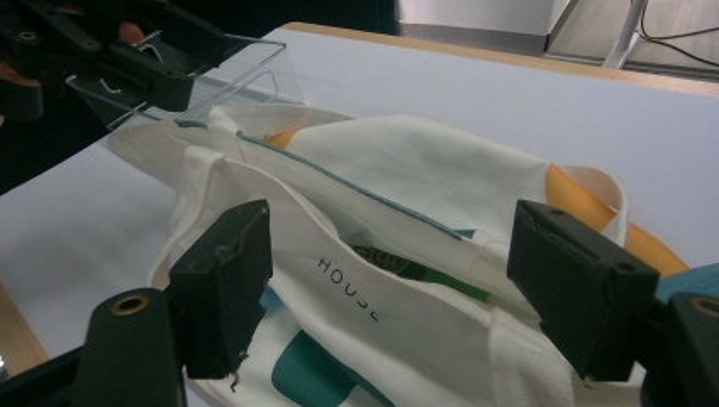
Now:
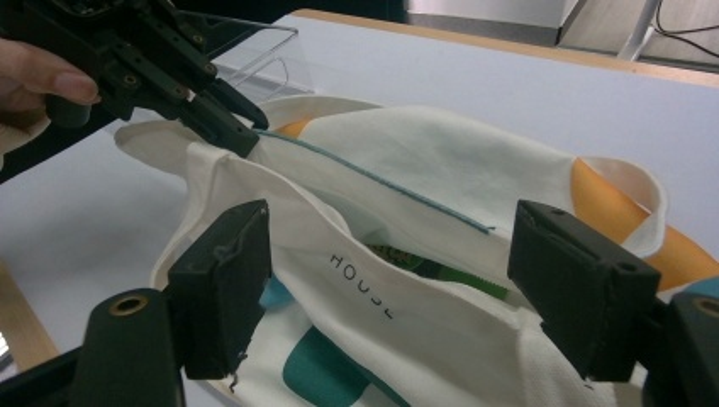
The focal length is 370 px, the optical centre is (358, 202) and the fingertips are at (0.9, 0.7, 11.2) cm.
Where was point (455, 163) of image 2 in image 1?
[437, 170]
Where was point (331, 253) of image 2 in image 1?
[319, 257]
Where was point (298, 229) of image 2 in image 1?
[289, 232]
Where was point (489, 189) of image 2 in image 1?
[470, 194]
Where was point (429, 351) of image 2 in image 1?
[411, 351]
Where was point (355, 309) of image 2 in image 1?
[342, 312]
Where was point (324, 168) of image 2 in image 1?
[310, 176]
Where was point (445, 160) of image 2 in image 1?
[428, 167]
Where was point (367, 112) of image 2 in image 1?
[352, 122]
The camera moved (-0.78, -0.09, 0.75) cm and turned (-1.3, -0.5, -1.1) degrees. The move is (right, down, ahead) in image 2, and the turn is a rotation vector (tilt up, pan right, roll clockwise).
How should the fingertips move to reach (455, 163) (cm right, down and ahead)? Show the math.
In image 1: (437, 170)
Lens distortion: small
Without the rotation = (437, 170) rotated by (1.3, 0.5, 1.1) degrees = (441, 163)
Parallax in x = 441 - 455 = -14 px
Pixels from centre = 441 - 358 = 83 px
Depth = (focal length * move right - pixels from centre * move ahead) / parallax = (370 * (-0.78) - 83 * 0.75) / (-14) = (-288.6 - 62.25) / (-14) = -350.85 / (-14) = 25.1 cm
Right of the camera = (x - centre x) * depth / focal length = (455 - 358) * 25.1 / 370 = 6.6 cm
Down from the camera = (y - centre y) * depth / focal length = (163 - 202) * 25.1 / 370 = -2.6 cm
From the fingertips = (right, down, depth) - fingertips = (6.6, -2.6, 25.1) - (0.9, 0.7, 11.2) = (5.7, -3.3, 13.9) cm
Would the fingertips close on that exact spot? no
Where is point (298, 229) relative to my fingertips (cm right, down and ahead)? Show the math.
In image 1: (289, 232)
Lens distortion: small
Without the rotation = (289, 232) rotated by (1.3, 0.5, 1.1) degrees = (292, 222)
Parallax in y = 222 - 229 = -7 px, too small to triangulate
Depth: about 19.0 cm
Right of the camera = (x - centre x) * depth / focal length = (298 - 358) * 19.0 / 370 = -3.1 cm
Down from the camera = (y - centre y) * depth / focal length = (229 - 202) * 19.0 / 370 = 1.4 cm
From the fingertips = (right, down, depth) - fingertips = (-3.1, 1.4, 19.0) - (0.9, 0.7, 11.2) = (-4.0, 0.7, 7.8) cm
Would the fingertips close on that exact spot? no
